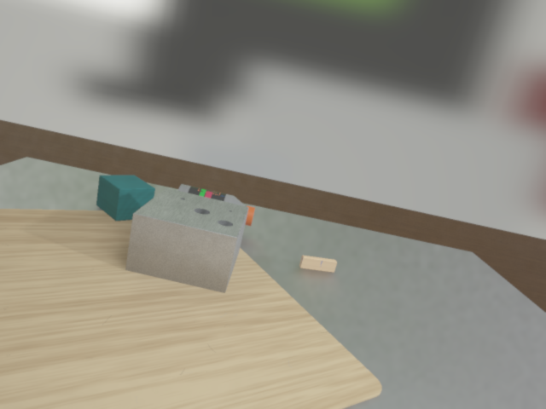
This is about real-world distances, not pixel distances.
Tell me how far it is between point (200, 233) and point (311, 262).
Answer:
192 mm
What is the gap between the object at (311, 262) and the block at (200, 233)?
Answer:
86 mm
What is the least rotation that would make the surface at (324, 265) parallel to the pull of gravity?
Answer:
1 deg
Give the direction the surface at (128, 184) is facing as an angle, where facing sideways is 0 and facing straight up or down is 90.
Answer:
89 deg
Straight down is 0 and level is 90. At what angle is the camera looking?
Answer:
74 deg
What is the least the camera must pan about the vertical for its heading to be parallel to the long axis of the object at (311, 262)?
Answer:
76 deg
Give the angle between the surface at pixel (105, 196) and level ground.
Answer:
90 deg
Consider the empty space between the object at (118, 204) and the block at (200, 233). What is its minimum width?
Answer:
54 mm
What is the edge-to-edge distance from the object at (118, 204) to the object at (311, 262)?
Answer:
231 mm
